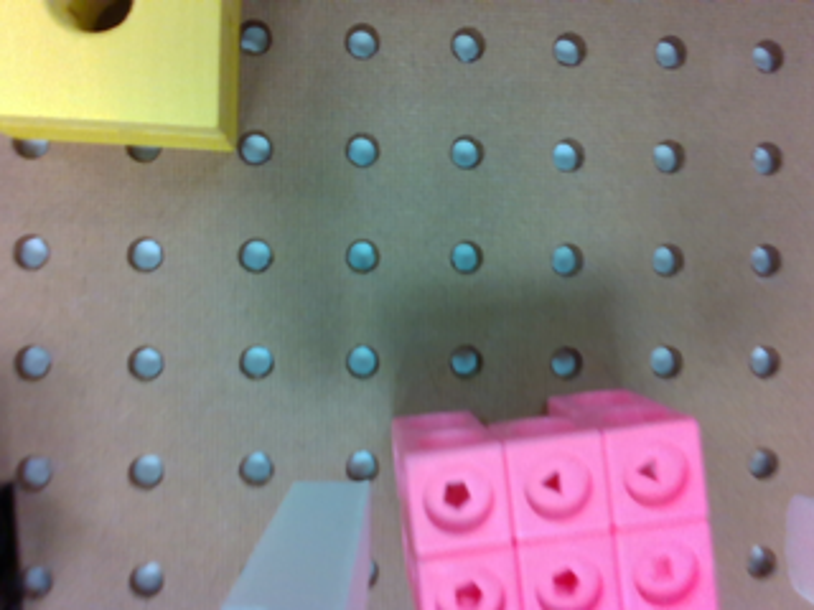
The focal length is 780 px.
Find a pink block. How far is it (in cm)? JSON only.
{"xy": [665, 562], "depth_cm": 15.8}
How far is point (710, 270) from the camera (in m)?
0.197
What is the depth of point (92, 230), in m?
0.183
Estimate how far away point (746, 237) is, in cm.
19.7
